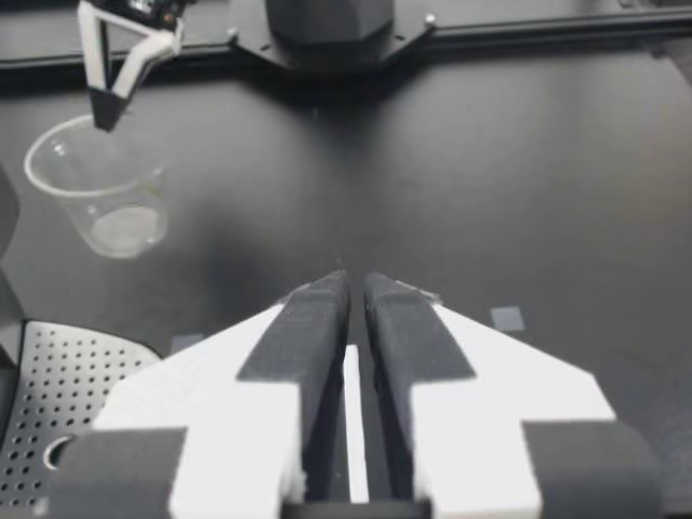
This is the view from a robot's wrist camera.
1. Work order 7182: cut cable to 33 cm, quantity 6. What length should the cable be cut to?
The cable should be cut to 33 cm.
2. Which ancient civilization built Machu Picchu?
The Inca civilization built Machu Picchu.
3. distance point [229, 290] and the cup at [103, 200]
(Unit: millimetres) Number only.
101
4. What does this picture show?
A gripper with black and white fingers is above a dark tabletop, with a clear plastic cup on the left and part of another robot arm at the top.
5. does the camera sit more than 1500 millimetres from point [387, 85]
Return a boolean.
False
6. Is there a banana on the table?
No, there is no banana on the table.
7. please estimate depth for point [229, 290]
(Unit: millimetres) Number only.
472
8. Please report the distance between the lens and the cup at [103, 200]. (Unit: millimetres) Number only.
432
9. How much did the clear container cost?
Can't tell from the photo.
